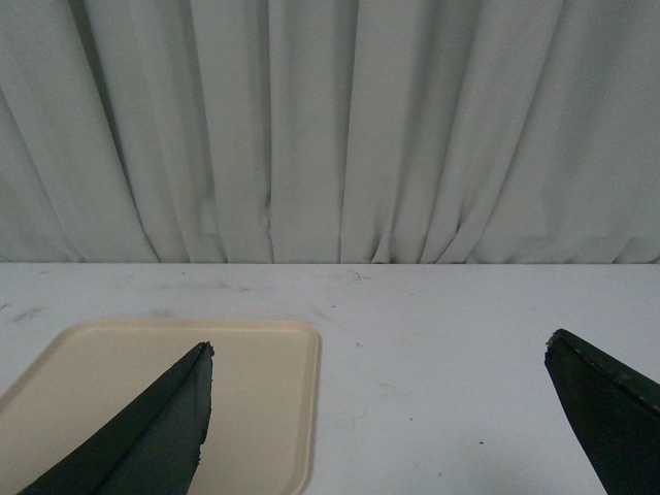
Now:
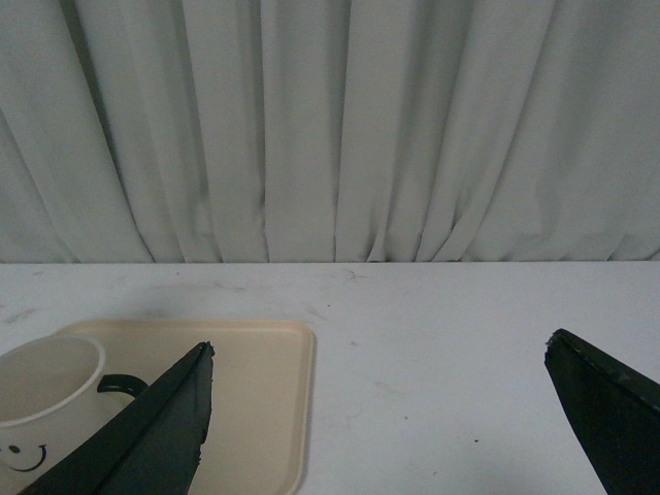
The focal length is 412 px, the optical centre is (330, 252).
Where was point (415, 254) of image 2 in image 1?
[419, 255]
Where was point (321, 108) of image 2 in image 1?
[327, 110]
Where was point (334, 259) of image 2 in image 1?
[339, 260]
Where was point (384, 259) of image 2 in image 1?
[388, 260]
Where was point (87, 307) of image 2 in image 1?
[93, 307]
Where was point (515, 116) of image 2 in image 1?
[521, 118]
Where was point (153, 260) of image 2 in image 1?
[158, 260]
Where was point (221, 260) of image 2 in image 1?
[226, 260]
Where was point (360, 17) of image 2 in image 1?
[367, 19]
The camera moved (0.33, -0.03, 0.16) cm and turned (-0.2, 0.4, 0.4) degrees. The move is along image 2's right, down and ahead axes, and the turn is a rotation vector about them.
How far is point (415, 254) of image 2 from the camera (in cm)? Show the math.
In image 1: (419, 255)
Lens distortion: small
With the camera's turn undone = (419, 255) rotated by (0.2, -0.4, -0.4) degrees = (416, 253)
Parallax in x = 416 - 415 = 1 px, too small to triangulate
Depth by eye ≈ 62.4 cm
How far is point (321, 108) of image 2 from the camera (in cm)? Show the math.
In image 1: (327, 110)
Lens distortion: small
With the camera's turn undone = (327, 110) rotated by (0.2, -0.4, -0.4) degrees = (323, 108)
Parallax in x = 323 - 321 = 2 px, too small to triangulate
Depth by eye ≈ 48.1 cm
